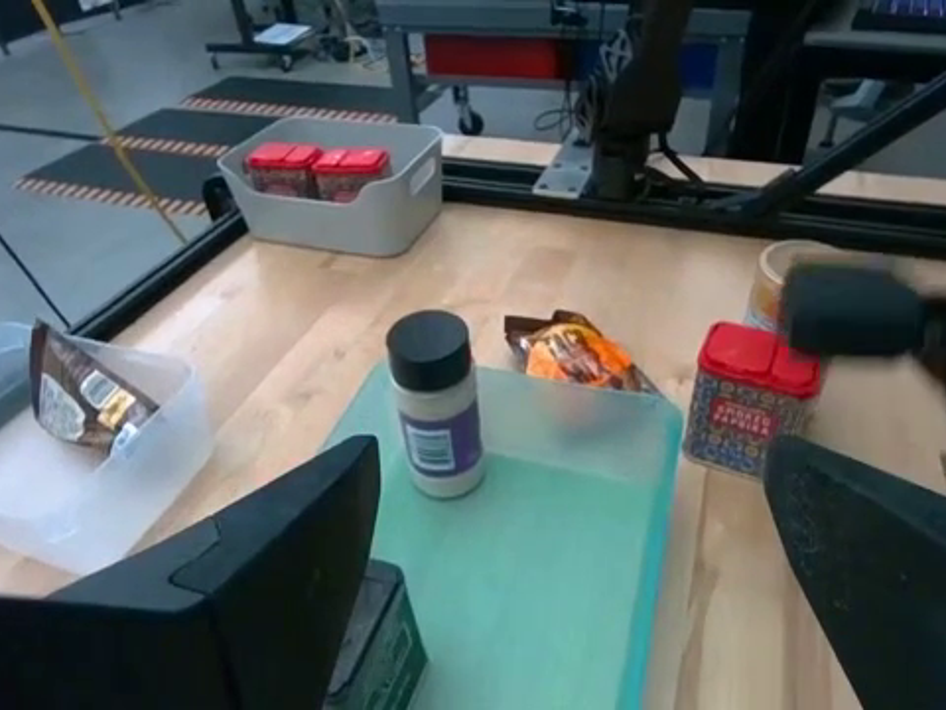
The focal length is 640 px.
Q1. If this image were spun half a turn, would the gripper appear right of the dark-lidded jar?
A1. no

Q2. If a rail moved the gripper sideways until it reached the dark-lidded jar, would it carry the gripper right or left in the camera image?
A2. left

